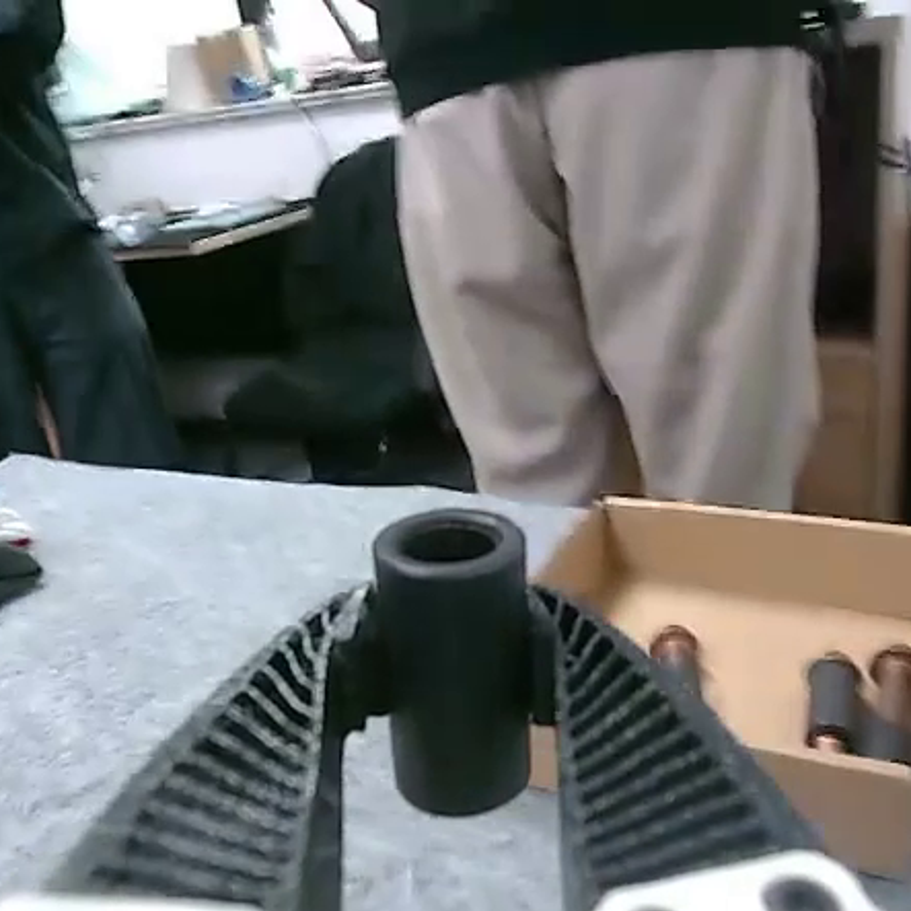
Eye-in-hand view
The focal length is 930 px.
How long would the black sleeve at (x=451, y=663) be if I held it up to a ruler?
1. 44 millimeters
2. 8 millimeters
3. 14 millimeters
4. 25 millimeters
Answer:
1.
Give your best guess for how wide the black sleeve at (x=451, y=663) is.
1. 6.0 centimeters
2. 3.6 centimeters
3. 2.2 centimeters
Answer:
3.
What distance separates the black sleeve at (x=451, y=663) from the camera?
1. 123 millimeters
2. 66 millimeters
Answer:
1.
